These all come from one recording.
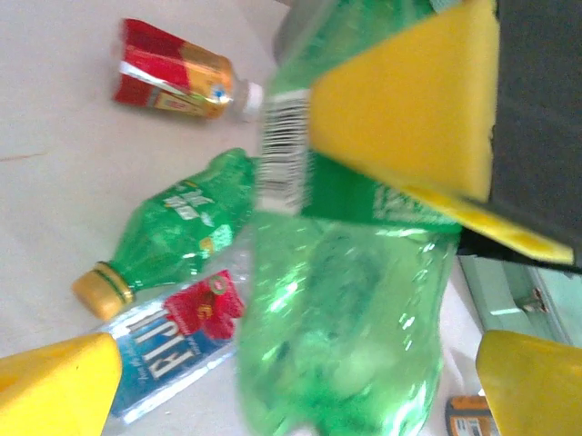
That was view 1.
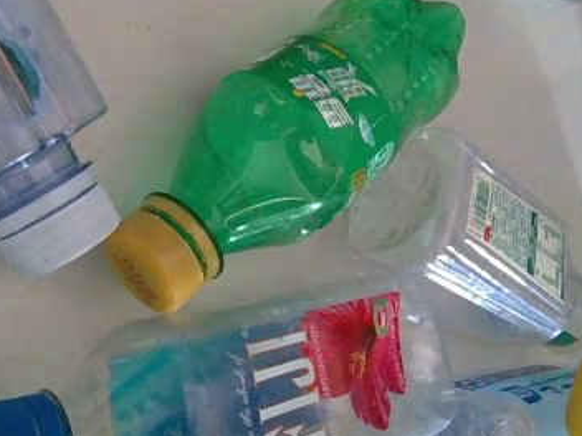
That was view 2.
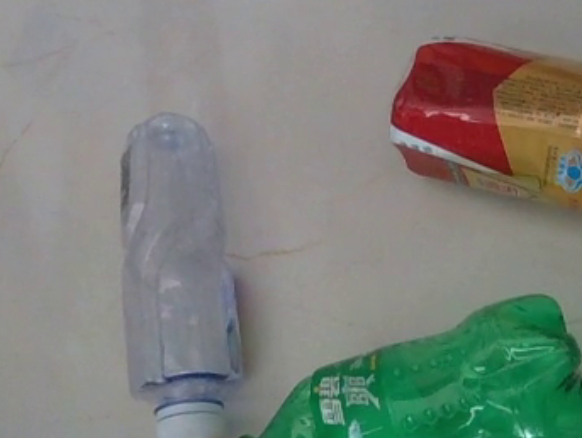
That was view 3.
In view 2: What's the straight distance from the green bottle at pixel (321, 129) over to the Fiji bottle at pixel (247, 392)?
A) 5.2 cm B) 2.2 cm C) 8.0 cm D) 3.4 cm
C
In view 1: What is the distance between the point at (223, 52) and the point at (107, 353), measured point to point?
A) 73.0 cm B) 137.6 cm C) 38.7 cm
C
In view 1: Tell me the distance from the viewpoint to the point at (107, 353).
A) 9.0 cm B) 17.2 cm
A
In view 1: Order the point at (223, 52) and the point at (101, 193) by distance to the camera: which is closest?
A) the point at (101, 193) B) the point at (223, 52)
A
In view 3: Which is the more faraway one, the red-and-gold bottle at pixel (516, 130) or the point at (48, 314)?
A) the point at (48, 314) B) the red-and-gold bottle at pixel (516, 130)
A
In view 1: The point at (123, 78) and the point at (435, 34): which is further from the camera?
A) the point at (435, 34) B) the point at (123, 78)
B
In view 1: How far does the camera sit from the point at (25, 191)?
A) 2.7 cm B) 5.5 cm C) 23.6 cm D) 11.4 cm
C
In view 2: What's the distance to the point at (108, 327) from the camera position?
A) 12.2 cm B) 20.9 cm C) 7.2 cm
B
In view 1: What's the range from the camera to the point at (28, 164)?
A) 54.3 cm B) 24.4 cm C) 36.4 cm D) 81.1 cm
B
